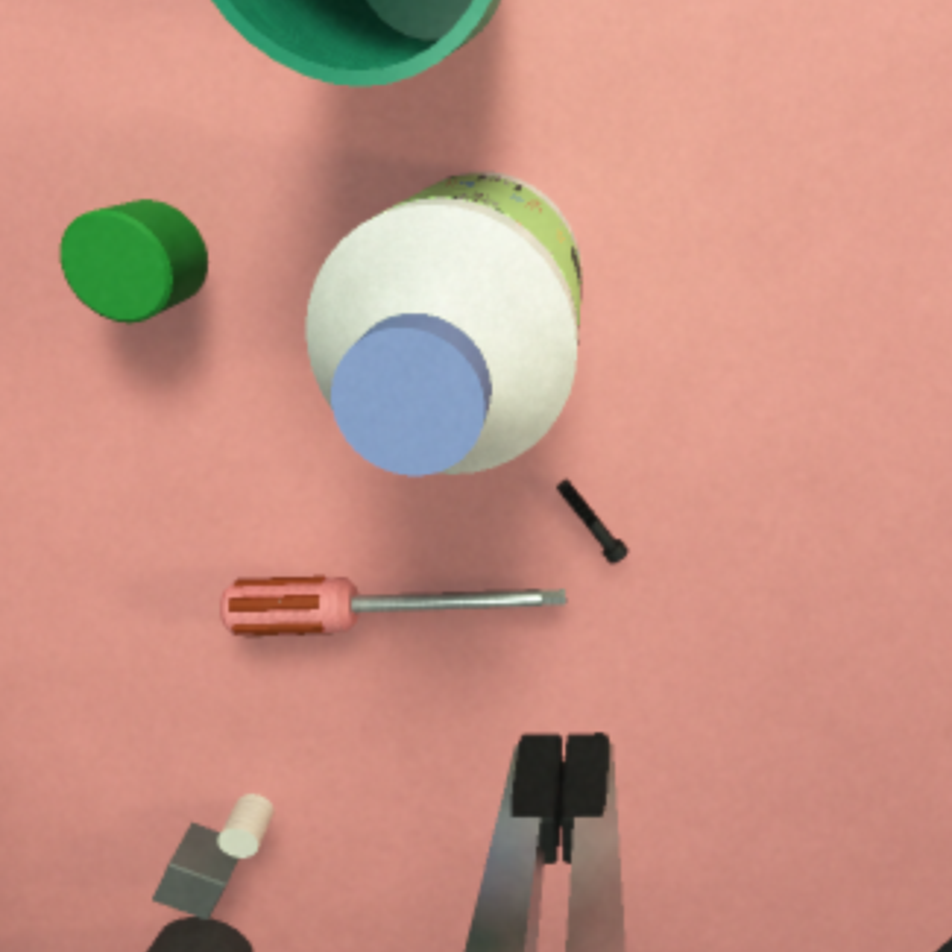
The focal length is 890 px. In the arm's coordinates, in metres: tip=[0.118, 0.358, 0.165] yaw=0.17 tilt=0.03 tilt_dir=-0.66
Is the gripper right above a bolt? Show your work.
Bolt: pixel (593, 522)
Going straight down, the gripper lands at: (582, 387)
Gap right in the picture ≈ 0.002 m
Gap up in the picture ≈ -0.050 m
Picture right, in the arm's axes = (cos(yaw), sin(yaw)) = (cos(0.17), sin(0.17)) = (0.986, 0.169)
Picture up, in the arm's axes = (-sin(yaw), cos(yaw)) = (-0.169, 0.986)
Move = gap right · picture right + gap up · picture up = 0.002 · (0.986, 0.169) + (-0.050) · (-0.169, 0.986) = (0.010, -0.049) m
Goal = tip + move = (0.118, 0.358) + (0.010, -0.049) = (0.128, 0.309) m
Distance to move = √(0.010² + (-0.049)²) = 0.050 m
Lined up (within 0.02 m)? 0.050 ≥ 0.02, so no
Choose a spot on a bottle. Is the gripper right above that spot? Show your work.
Bottle: pixel (449, 309)
Going straight down, the gripper lands at: (582, 387)
Gap right in the picture ≈ -0.023 m
Gap up in the picture ≈ 0.055 m
Picture right, in the arm's axes = (cos(yaw), sin(yaw)) = (cos(0.17), sin(0.17)) = (0.986, 0.169)
Picture up, in the arm's axes = (-sin(yaw), cos(yaw)) = (-0.169, 0.986)
Move = gap right · picture right + gap up · picture up = -0.023 · (0.986, 0.169) + 0.055 · (-0.169, 0.986) = (-0.032, 0.050) m
Goal = tip + move = (0.118, 0.358) + (-0.032, 0.050) = (0.086, 0.408) m
Distance to move = √((-0.032)² + 0.050²) = 0.059 m
Lined up (within 0.02 m)? 0.059 ≥ 0.02, so no
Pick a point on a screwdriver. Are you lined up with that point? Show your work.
Screwdriver: pixel (341, 604)
Going straight down, the gripper lands at: (582, 387)
Gap right in the picture ≈ -0.094 m
Gap up in the picture ≈ -0.075 m
Picture right, in the arm's axes = (cos(yaw), sin(yaw)) = (cos(0.17), sin(0.17)) = (0.986, 0.169)
Picture up, in the arm's axes = (-sin(yaw), cos(yaw)) = (-0.169, 0.986)
Move = gap right · picture right + gap up · picture up = -0.094 · (0.986, 0.169) + (-0.075) · (-0.169, 0.986) = (-0.080, -0.090) m
Goal = tip + move = (0.118, 0.358) + (-0.080, -0.090) = (0.038, 0.268) m
Distance to move = √((-0.080)² + (-0.090)²) = 0.120 m
Lined up (within 0.02 m)? 0.120 ≥ 0.02, so no
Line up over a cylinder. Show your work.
Cylinder: pixel (133, 259)
Going straight down, the gripper lands at: (582, 387)
Gap right in the picture ≈ -0.133 m
Gap up in the picture ≈ 0.054 m
Picture right, in the arm's axes = (cos(yaw), sin(yaw)) = (cos(0.17), sin(0.17)) = (0.986, 0.169)
Picture up, in the arm's axes = (-sin(yaw), cos(yaw)) = (-0.169, 0.986)
Move = gap right · picture right + gap up · picture up = -0.133 · (0.986, 0.169) + 0.054 · (-0.169, 0.986) = (-0.140, 0.031) m
Goal = tip + move = (0.118, 0.358) + (-0.140, 0.031) = (-0.022, 0.389) m
Distance to move = √((-0.140)² + 0.031²) = 0.143 m
Lined up before moving (within 0.02 m)? 0.143 ≥ 0.02, so no
